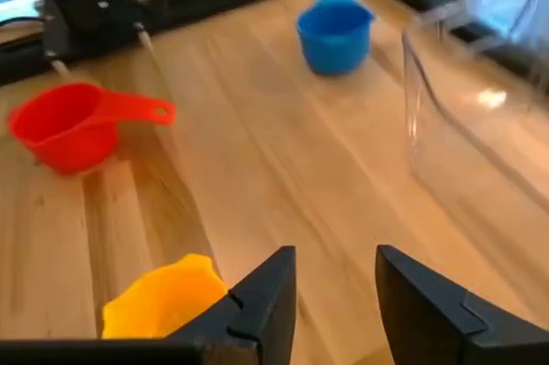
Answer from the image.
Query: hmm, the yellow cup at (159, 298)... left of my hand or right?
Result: Left
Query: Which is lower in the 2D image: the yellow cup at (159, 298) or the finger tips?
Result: The yellow cup at (159, 298)
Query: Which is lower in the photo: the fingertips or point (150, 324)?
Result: Point (150, 324)
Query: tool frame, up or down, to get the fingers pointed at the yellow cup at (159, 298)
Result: Down
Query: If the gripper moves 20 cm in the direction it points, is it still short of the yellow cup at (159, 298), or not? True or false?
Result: False
